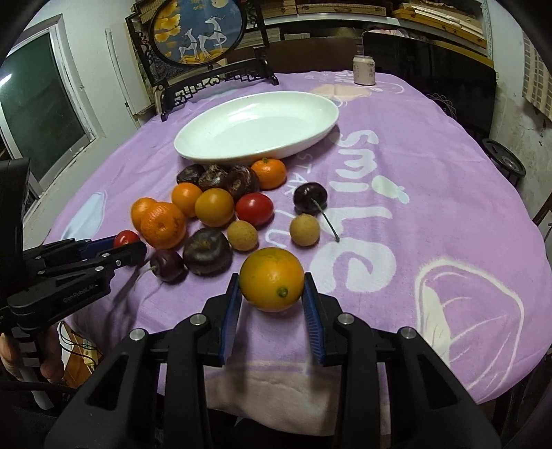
camera to the empty white dish @ x=255, y=126 distance pls
Tell me briefly. About 32.8 cm.
camera to the yellow-orange citrus @ x=272, y=279 distance pls
Tell me briefly. About 10.0 cm.
camera to the can @ x=364, y=70 distance pls
Tell me briefly. About 43.1 cm.
